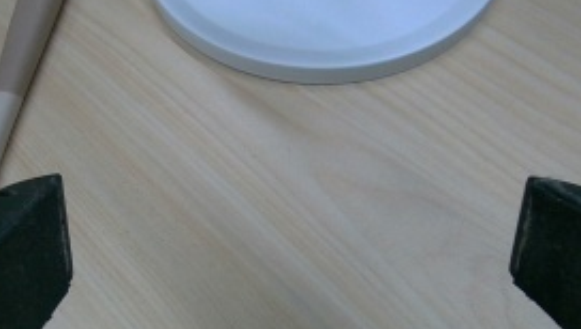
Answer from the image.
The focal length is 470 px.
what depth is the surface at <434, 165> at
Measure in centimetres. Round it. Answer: In this image, the depth of the surface at <434, 165> is roughly 22cm.
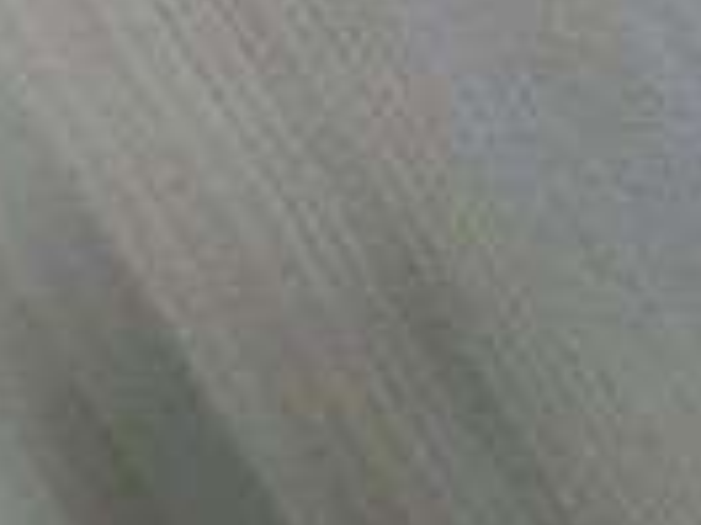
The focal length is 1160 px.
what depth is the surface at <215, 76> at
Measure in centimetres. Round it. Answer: In this image, the depth of the surface at <215, 76> is roughly 14cm.
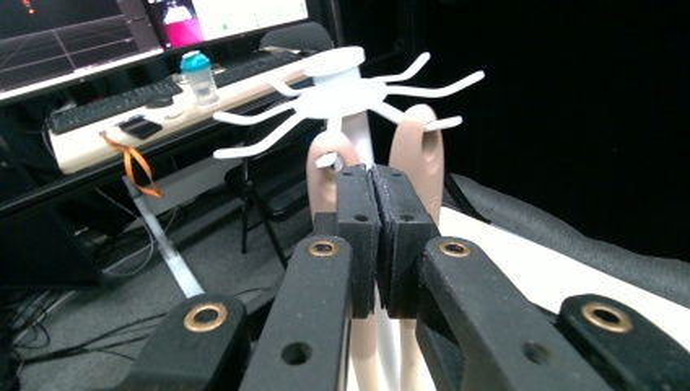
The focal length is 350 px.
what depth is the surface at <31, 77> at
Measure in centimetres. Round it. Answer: In this image, the depth of the surface at <31, 77> is roughly 116cm.
